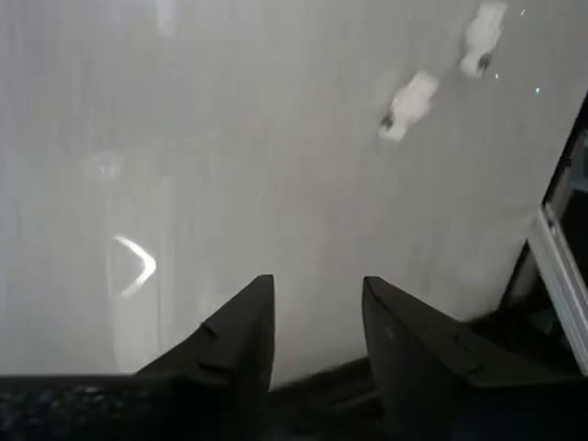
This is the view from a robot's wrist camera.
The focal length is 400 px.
Range to the surface at [276, 189]?
a) 51.2cm b) 31.8cm c) 19.7cm d) 82.7cm

c) 19.7cm

Let me check the distance from the surface at [270, 159] to the surface at [562, 65].
a) 163.7cm b) 41.9cm c) 82.8cm d) 21.2cm

d) 21.2cm

Give the 3D distance separating the surface at [7, 235] and the surface at [92, 147].
a) 4.7cm b) 9.7cm c) 6.7cm

a) 4.7cm

